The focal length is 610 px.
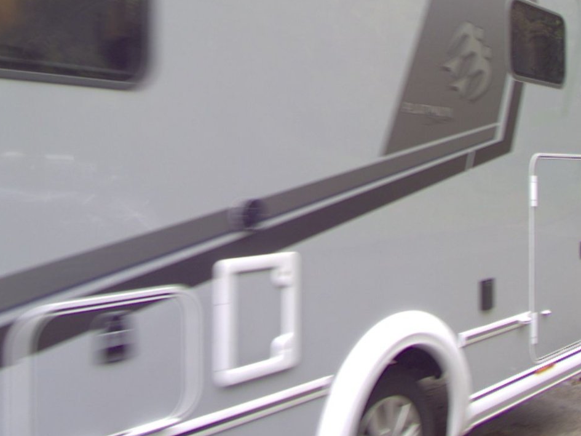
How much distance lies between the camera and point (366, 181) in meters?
2.30

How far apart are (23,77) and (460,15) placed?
2154 millimetres

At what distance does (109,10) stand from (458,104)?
1761 millimetres

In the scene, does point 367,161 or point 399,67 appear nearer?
point 367,161

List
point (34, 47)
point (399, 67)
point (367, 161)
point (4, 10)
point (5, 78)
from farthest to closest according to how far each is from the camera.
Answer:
point (399, 67), point (367, 161), point (4, 10), point (34, 47), point (5, 78)

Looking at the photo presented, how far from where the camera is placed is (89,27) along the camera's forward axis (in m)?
1.63

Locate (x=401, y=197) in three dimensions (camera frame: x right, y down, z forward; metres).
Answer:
(0.46, -0.09, 2.60)

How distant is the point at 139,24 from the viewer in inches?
66.2

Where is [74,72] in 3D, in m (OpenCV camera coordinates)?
(-0.60, -0.39, 1.62)

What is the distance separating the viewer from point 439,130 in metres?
2.75

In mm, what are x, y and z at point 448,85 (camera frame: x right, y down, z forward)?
(710, -584, 2787)

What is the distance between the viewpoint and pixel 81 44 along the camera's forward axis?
160cm

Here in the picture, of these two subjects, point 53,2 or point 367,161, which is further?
point 367,161

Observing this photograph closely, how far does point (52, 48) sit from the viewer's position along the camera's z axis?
154cm

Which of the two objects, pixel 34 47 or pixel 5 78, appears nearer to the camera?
pixel 5 78

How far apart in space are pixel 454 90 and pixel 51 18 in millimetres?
1841

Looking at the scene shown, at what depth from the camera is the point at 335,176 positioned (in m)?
2.13

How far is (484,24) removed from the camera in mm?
2998

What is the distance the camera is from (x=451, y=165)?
112 inches

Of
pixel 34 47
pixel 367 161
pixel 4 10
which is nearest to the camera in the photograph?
pixel 34 47

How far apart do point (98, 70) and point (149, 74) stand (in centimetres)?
24

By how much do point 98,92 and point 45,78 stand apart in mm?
208

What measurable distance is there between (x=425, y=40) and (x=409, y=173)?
559mm
